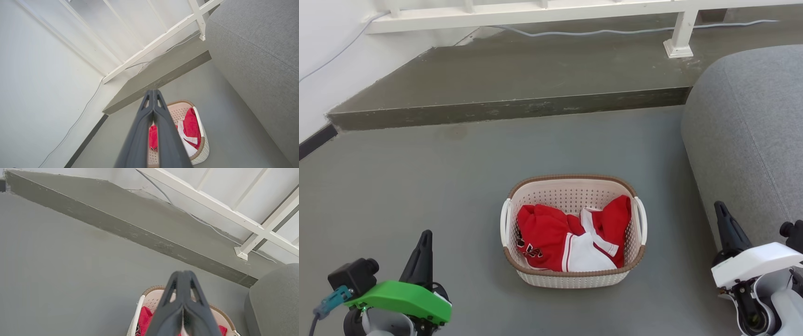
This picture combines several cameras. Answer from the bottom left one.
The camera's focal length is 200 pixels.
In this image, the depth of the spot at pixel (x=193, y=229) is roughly 95.7 cm.
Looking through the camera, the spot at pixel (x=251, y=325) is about 65.3 cm away.
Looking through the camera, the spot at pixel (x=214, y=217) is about 108.4 cm away.
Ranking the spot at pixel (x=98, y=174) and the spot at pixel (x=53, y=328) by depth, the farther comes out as the spot at pixel (x=98, y=174).
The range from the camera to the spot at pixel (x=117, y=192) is 89.4 cm.
